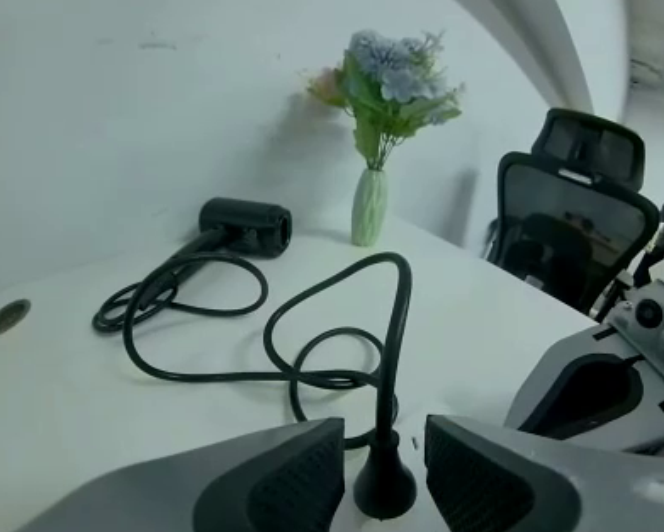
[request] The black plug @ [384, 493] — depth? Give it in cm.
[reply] 8.1 cm
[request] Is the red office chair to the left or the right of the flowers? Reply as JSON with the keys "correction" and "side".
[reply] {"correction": "The office chair is black, not red.", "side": "right"}
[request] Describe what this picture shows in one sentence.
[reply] A hair dryer with a long looped cord lies on a white table near a vase of flowers, with the cord's plug end between two gripper fingers in front and an office chair and part of a robot arm off to the right.
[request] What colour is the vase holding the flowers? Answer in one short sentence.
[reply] The vase is pale green.
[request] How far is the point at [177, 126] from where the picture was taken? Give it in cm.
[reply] 33.8 cm
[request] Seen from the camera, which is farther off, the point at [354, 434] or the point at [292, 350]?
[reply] the point at [292, 350]
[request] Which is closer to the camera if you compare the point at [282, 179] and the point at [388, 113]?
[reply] the point at [388, 113]
